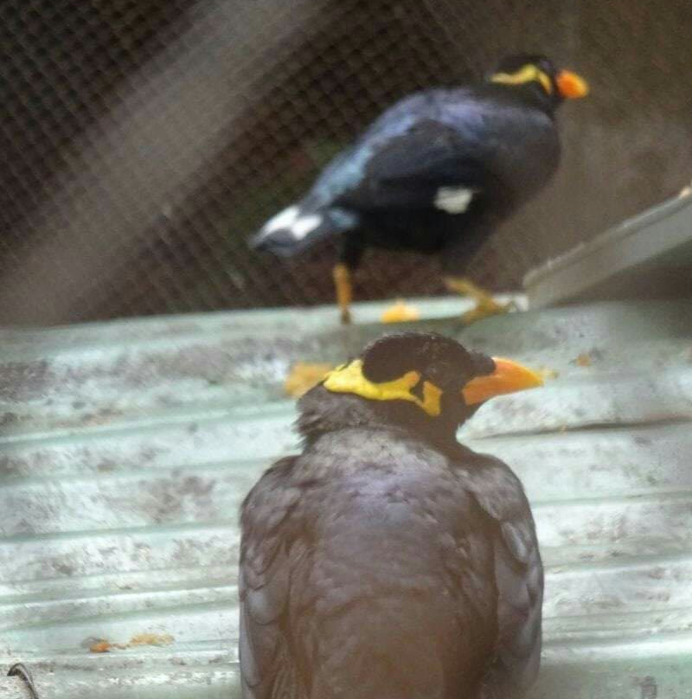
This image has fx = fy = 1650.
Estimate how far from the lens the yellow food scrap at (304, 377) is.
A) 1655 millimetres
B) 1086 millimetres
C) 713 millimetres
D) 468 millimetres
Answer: C)
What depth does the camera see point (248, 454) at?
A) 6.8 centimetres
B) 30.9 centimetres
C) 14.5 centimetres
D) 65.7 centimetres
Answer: D)
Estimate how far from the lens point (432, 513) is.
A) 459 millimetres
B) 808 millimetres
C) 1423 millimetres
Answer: A)
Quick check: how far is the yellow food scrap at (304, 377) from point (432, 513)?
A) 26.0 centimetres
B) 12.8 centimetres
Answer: A)
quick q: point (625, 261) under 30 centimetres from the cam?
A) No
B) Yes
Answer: A)
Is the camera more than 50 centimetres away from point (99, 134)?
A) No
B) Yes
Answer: B)
